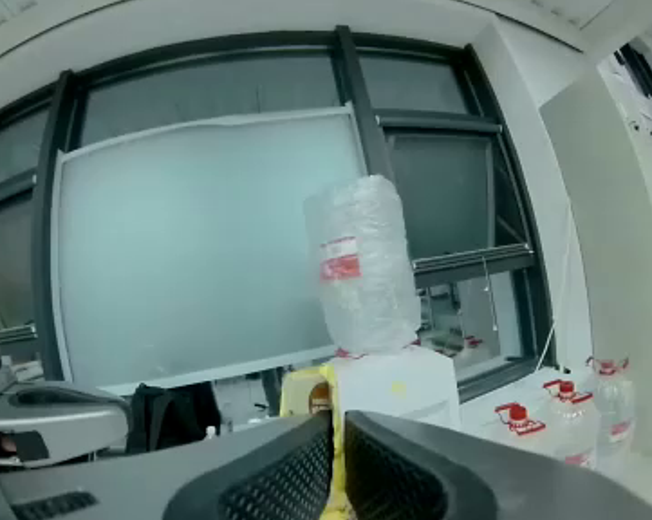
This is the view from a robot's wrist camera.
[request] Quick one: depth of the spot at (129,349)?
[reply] Approx. 1103 millimetres
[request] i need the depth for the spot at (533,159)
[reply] Approx. 1356 millimetres
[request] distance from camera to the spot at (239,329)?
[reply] Approx. 1197 millimetres
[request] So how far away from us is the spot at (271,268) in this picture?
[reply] Approx. 1257 millimetres
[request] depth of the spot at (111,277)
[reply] Approx. 1135 millimetres
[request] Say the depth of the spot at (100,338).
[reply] Approx. 1085 millimetres
